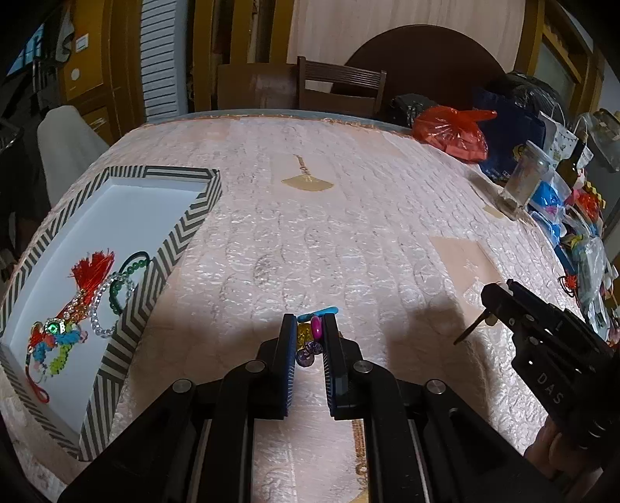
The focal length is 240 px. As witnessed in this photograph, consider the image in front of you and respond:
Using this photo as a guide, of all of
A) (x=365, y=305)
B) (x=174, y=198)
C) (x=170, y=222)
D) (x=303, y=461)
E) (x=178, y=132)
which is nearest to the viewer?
(x=303, y=461)

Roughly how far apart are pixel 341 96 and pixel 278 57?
13.27 inches

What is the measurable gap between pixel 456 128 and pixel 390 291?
560 millimetres

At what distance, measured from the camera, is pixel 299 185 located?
318 millimetres

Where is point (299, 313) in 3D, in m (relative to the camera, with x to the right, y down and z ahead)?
(-0.009, 0.045, 0.196)

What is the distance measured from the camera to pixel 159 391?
0.13 m

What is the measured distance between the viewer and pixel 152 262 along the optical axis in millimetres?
163

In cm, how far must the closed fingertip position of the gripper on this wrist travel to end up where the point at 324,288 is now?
8.5

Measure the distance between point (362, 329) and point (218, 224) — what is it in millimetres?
187

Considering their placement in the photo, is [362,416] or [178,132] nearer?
[362,416]

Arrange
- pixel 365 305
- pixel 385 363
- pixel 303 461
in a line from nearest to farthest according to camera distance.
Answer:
pixel 303 461
pixel 385 363
pixel 365 305

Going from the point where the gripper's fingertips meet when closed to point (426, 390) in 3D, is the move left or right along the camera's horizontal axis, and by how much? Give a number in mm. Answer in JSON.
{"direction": "right", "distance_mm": 38}

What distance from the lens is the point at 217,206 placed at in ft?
0.89

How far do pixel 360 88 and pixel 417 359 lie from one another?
112.3cm

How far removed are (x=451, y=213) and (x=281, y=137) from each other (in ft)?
1.14

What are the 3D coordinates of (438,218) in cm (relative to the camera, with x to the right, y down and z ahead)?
(19.3, -6.2, 31.8)

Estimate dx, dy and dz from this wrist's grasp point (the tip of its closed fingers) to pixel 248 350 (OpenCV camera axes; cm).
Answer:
(-4.7, 3.5, 3.8)

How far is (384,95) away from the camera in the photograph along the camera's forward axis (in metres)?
0.88

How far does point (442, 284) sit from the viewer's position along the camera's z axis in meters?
0.23

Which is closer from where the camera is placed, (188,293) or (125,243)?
(188,293)

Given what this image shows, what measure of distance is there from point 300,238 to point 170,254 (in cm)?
13.3

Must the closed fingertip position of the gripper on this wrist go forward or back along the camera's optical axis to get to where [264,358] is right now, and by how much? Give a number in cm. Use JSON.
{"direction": "back", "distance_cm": 4.5}

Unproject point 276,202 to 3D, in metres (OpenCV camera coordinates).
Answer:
(-0.041, -0.071, 0.288)

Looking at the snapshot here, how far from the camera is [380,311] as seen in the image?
20.6 centimetres

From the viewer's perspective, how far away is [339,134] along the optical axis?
1.559 feet

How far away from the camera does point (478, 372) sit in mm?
169

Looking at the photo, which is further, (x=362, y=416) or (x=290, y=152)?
(x=290, y=152)
